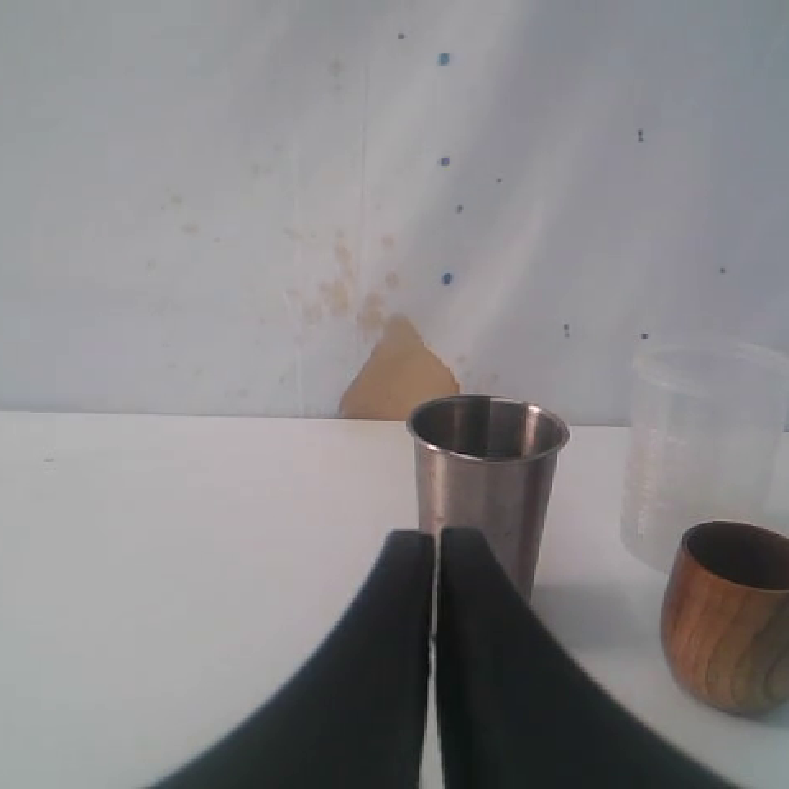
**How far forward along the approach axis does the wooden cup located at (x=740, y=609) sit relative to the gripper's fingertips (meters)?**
About 0.22 m along the axis.

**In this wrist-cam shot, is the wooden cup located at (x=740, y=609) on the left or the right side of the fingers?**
Right, that's it.

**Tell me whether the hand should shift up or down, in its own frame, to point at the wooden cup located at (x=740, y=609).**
Move down.

